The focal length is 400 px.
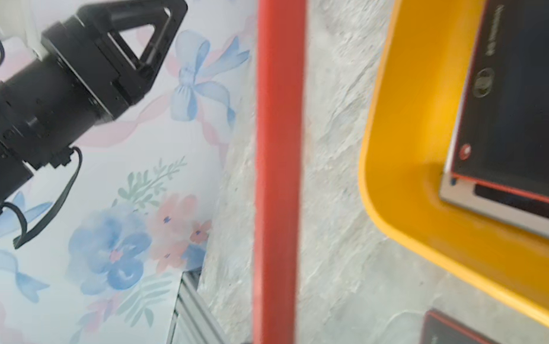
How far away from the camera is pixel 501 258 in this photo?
0.945 feet

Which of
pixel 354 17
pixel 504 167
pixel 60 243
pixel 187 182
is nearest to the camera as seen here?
pixel 504 167

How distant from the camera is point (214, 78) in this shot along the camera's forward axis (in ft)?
2.40

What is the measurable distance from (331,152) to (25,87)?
0.32 meters

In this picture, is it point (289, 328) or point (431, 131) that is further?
point (431, 131)

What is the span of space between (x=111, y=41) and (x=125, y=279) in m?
0.56

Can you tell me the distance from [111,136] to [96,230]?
0.15 meters

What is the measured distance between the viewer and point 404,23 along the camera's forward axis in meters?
0.34

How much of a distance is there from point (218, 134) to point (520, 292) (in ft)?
1.93

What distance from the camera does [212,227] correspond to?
0.73 m

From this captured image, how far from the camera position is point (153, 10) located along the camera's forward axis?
297mm

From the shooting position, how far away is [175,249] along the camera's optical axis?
77.9 cm

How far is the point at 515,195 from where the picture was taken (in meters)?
0.30

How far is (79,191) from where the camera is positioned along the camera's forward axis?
65.9 centimetres

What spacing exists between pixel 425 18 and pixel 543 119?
0.405 ft

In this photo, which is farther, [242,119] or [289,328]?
[242,119]

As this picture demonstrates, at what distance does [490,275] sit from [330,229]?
0.710ft

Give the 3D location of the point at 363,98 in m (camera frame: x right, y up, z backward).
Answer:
(0.098, 0.077, -0.439)

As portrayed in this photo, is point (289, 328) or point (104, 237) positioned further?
point (104, 237)

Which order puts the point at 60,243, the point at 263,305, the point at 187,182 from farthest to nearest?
the point at 187,182 → the point at 60,243 → the point at 263,305

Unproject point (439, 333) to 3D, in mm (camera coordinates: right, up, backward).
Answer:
(140, -127, -353)

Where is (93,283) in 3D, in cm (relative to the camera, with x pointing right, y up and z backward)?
(-31.5, -17.8, -71.5)

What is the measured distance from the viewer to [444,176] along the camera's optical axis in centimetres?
35.2
